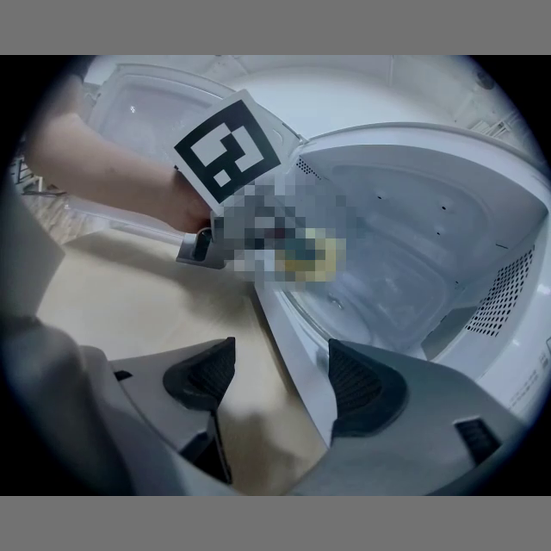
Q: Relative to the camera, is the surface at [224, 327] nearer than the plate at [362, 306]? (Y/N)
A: Y
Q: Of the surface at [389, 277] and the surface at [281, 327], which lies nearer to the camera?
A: the surface at [281, 327]
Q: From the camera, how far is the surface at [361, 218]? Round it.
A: 11 inches
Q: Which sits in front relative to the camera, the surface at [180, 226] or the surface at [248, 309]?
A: the surface at [180, 226]
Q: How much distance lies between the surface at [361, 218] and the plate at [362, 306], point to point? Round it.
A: 9 inches
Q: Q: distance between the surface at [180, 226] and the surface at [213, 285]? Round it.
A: 4 inches
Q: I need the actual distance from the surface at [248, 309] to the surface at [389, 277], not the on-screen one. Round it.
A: 13 inches
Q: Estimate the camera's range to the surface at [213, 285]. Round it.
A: 7 inches
